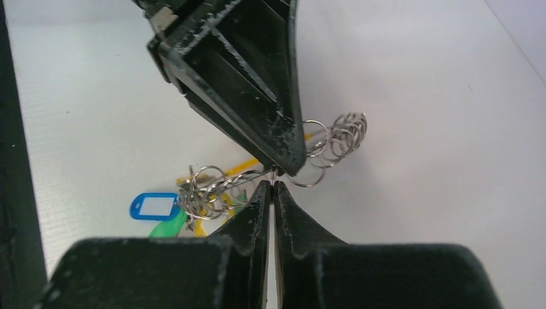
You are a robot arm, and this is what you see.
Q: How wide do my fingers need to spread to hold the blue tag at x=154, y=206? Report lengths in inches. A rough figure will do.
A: 1
